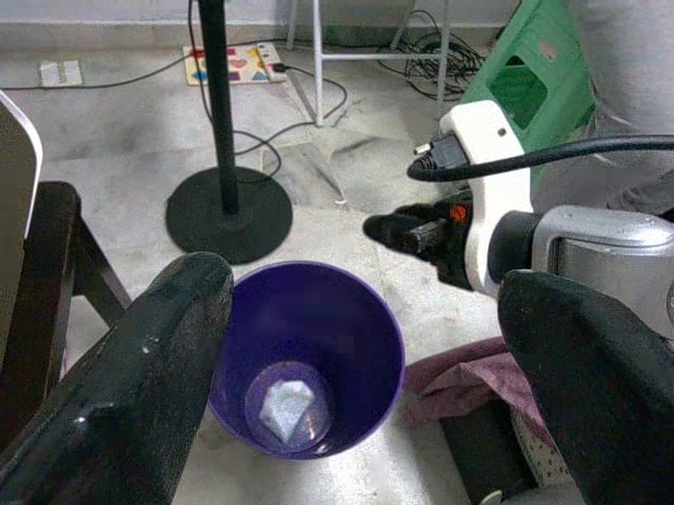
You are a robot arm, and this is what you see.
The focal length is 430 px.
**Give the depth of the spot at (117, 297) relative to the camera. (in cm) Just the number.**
63.6

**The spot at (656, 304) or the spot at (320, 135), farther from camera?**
spot at (320, 135)

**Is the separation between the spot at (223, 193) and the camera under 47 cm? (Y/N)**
N

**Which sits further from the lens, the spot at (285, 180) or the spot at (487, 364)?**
spot at (285, 180)

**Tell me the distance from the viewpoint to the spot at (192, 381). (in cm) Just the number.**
7.7

